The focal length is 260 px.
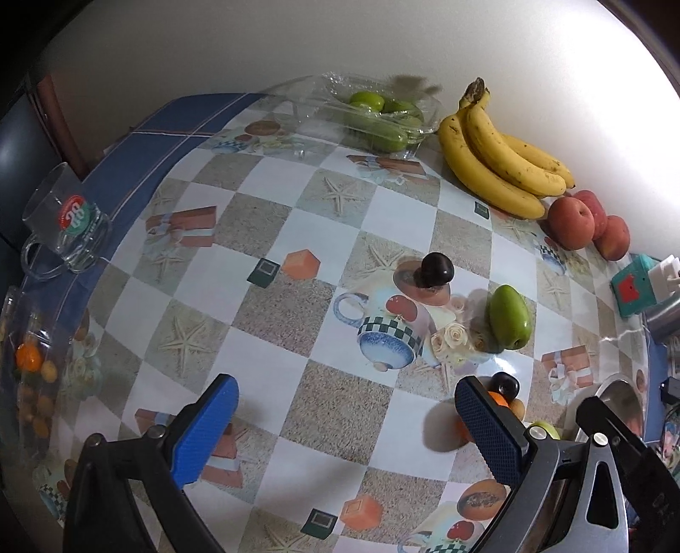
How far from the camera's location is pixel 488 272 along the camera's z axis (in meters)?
0.228

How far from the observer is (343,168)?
26.2cm

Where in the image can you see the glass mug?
[68,223]

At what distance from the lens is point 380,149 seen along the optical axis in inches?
11.09

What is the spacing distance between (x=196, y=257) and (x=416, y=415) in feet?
0.752

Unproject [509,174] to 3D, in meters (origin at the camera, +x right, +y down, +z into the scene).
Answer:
(0.191, -0.145, 0.233)

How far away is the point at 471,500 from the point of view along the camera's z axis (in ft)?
0.484

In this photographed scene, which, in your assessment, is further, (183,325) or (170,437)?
(183,325)

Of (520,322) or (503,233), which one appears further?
(503,233)

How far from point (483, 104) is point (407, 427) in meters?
0.363

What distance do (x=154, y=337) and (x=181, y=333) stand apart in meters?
0.030

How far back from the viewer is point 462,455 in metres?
0.164

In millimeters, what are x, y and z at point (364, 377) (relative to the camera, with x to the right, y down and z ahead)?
(15, 57, 185)

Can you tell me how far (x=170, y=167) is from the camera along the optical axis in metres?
0.259

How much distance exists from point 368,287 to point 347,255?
0.111ft

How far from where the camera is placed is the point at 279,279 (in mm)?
208

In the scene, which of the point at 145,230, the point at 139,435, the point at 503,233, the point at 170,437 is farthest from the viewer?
the point at 503,233

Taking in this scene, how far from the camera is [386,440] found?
0.167 metres
